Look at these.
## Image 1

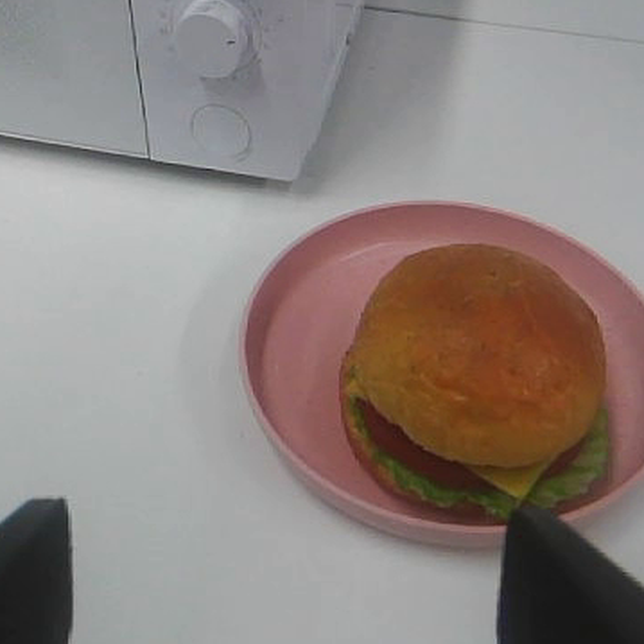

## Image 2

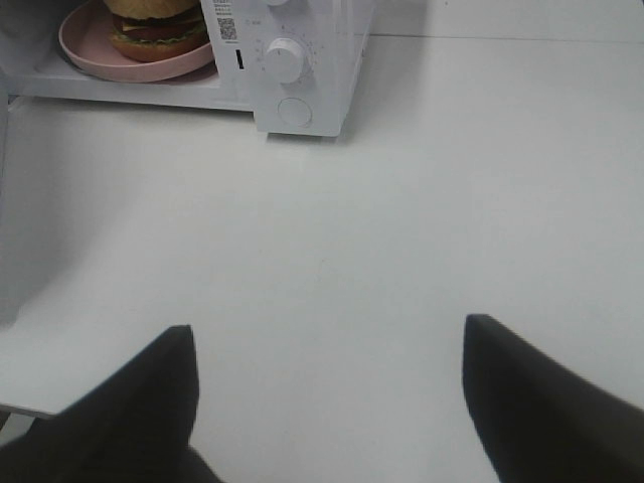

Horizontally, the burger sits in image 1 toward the right.
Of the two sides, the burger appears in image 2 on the left.
